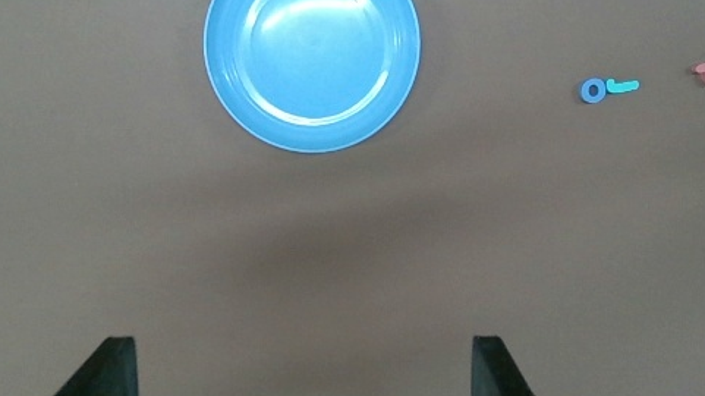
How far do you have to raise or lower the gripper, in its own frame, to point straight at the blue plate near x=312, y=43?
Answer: 4.5in up
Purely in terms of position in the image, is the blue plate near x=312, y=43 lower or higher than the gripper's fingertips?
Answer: higher
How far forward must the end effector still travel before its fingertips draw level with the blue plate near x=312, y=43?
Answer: 15.1in
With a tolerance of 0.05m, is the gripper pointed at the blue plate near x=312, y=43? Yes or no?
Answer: no
